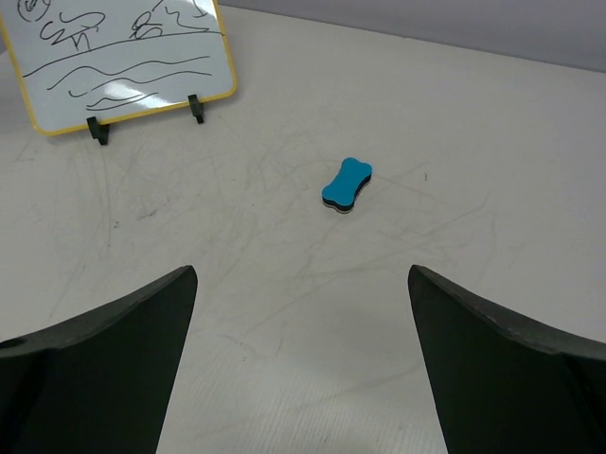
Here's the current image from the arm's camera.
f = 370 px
Roughly how far is the spot at pixel x=470, y=383 from the spot at pixel x=402, y=313 in the actual scene? Reply in plain English. -> Just about 30.6 centimeters.
Estimate depth: the spot at pixel x=507, y=200. Reply in plain English. -> The camera is 45.7 centimeters from the spot at pixel x=507, y=200.
the spot at pixel x=19, y=174 or the spot at pixel x=464, y=329 nearer to camera
Reply in plain English. -> The spot at pixel x=464, y=329 is closer to the camera.
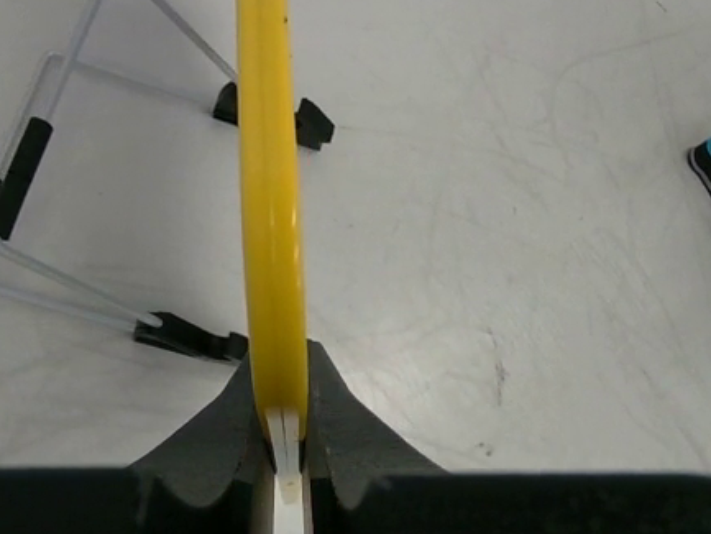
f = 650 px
Roughly how far is the spot at pixel x=408, y=247 from the spot at pixel x=552, y=245 in the actual scene? Reply in plain English. -> Just about 10.5 centimeters.
Estimate depth: the spot at pixel x=408, y=247. Reply in plain English. -> The camera is 40.9 centimeters from the spot at pixel x=408, y=247.
the spot at pixel x=552, y=245 or the spot at pixel x=211, y=278 nearer to camera
Reply in plain English. -> The spot at pixel x=211, y=278 is closer to the camera.
